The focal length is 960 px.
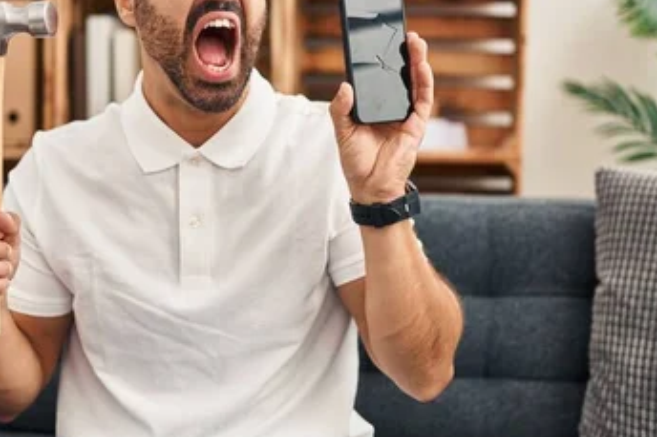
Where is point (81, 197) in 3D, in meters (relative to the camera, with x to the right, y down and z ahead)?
(-0.32, -0.03, 1.23)

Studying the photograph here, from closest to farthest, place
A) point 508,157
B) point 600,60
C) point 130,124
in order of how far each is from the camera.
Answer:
point 130,124, point 508,157, point 600,60

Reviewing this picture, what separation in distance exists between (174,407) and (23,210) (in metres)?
0.33

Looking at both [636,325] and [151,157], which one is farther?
[636,325]

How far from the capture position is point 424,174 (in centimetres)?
273

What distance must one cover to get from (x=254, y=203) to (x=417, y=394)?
307 mm

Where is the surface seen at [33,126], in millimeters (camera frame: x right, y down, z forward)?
(-750, -233, 2399)

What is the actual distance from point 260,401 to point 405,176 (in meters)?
0.34

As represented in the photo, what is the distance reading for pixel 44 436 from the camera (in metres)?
1.60

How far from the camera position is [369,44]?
1056 millimetres

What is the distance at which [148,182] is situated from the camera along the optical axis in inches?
47.8

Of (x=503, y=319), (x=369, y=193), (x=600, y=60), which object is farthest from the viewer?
(x=600, y=60)

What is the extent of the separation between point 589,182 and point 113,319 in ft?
6.49

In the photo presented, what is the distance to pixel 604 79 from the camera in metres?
2.79

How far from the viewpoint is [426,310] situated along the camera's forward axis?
1.11 metres

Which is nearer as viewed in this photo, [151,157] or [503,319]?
[151,157]

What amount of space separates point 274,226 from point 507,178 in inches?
63.2

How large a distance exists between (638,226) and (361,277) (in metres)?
0.52

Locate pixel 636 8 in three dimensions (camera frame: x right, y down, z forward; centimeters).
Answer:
(76, -52, 243)

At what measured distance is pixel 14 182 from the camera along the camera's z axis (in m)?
1.25

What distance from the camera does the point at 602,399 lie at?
4.85 feet

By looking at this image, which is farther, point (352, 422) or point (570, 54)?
point (570, 54)

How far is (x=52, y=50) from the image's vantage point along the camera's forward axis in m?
2.35
